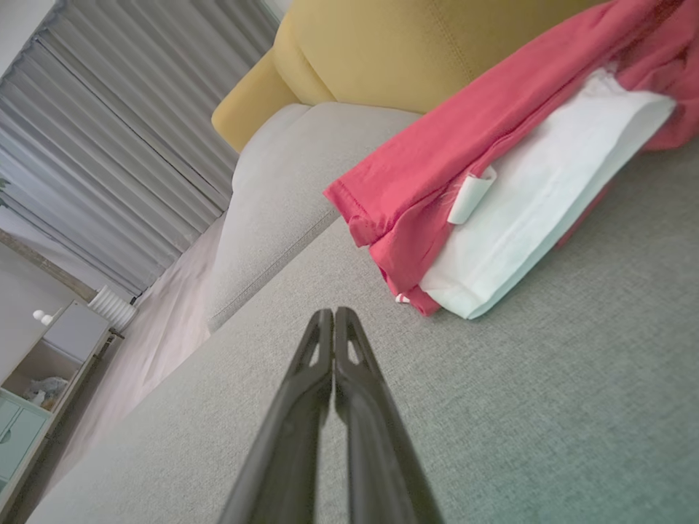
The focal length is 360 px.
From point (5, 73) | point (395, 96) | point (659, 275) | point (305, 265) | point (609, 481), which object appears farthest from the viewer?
point (5, 73)

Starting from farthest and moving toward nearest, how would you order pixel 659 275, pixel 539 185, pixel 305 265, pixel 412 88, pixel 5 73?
pixel 5 73 → pixel 412 88 → pixel 305 265 → pixel 539 185 → pixel 659 275

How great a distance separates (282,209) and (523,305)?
552mm

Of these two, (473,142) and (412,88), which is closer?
(473,142)

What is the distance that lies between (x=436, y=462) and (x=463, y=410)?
0.083 feet

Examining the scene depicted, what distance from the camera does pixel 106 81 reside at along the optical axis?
3.03 metres

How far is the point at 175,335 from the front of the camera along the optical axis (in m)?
1.90

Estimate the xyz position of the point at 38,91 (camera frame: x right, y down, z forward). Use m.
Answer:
(-2.630, -1.457, 2.933)

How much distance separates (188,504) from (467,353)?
21.2cm

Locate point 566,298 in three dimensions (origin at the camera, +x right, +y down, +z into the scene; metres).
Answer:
(0.099, 0.017, 0.167)

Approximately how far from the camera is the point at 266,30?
3.16 meters

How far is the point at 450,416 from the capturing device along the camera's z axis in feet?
0.53

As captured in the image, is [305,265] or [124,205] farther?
[124,205]

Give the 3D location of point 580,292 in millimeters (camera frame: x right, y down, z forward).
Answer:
(104, 14, 166)

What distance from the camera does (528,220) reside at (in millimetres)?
180

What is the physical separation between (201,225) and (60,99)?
155.5 centimetres

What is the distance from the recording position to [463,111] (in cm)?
23.3

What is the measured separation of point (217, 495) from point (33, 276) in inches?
148.81

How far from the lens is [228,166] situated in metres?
3.49

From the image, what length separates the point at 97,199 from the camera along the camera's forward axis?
334.2 centimetres

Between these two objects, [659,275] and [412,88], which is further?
[412,88]

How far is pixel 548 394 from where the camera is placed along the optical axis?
0.472 ft

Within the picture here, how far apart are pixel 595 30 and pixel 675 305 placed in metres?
0.15
